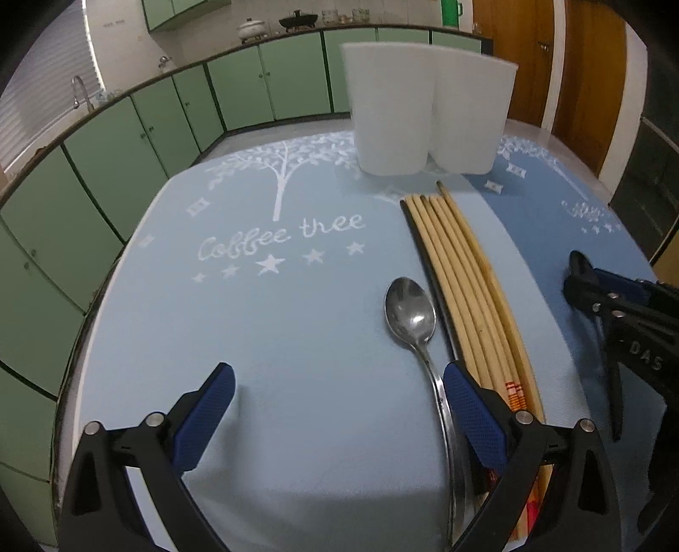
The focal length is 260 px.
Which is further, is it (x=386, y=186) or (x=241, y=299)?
(x=386, y=186)

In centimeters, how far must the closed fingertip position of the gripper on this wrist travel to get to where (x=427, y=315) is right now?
5.2

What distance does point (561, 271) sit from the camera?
0.141 metres

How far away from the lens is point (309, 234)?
0.182 meters

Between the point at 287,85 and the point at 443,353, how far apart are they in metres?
2.102

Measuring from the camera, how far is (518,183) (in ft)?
0.676

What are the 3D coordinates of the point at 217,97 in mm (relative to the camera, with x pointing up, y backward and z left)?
(1557, -1516, 989)

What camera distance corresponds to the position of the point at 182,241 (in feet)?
0.651

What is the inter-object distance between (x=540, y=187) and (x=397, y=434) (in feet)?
0.908

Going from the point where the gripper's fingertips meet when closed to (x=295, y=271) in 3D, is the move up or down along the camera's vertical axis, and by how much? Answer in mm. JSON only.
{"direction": "up", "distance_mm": 45}

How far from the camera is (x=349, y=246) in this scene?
171mm

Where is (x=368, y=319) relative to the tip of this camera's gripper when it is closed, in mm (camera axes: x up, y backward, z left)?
(18, -8, -16)

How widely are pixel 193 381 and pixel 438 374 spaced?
13.3 cm

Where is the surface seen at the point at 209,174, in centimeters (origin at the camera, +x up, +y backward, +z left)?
(14.0, -26.9, 16.0)

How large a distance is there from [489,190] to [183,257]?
0.275m

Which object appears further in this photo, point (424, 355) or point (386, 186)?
point (386, 186)

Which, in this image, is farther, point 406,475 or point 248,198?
point 248,198

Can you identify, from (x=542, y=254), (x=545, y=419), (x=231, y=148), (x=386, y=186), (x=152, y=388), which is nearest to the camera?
(x=545, y=419)

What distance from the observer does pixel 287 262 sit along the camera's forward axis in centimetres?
16.9

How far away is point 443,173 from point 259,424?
24.9 cm

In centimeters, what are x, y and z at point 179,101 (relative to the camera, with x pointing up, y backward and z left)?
(125.7, -115.3, 107.3)

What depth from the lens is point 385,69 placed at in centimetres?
13.5

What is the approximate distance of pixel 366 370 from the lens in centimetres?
12.3

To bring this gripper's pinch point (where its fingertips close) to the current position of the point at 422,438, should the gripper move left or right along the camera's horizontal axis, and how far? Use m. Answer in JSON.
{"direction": "right", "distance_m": 0.038}

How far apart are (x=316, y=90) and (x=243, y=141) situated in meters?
0.677

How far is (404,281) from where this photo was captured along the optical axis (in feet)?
0.464

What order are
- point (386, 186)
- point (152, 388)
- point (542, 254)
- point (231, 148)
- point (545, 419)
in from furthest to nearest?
point (231, 148), point (386, 186), point (542, 254), point (152, 388), point (545, 419)
